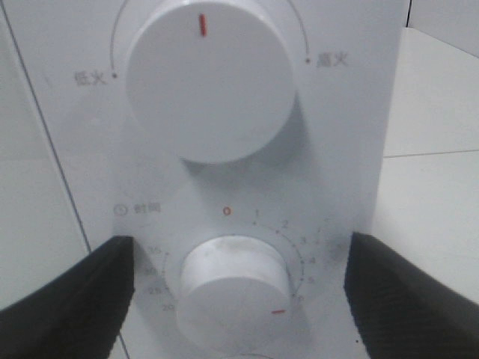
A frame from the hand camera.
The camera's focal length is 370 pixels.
Distance from the end of the fingers to the round button at column 235, row 295, please. Around 0.4 inches.
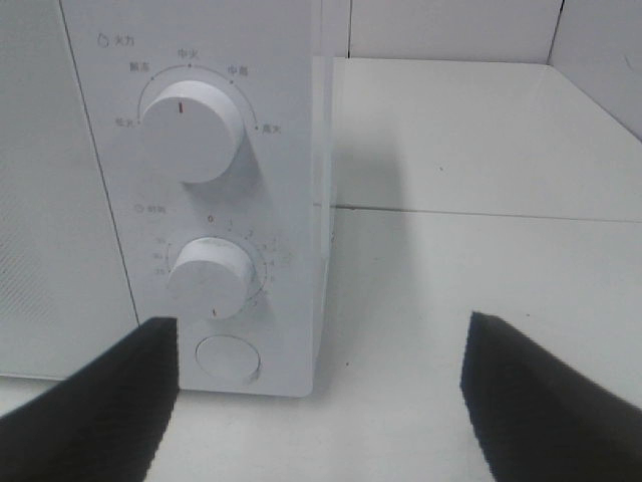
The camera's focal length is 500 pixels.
Distance from the end of the fingers to the round button at column 193, row 125, please. Around 4.2 inches.
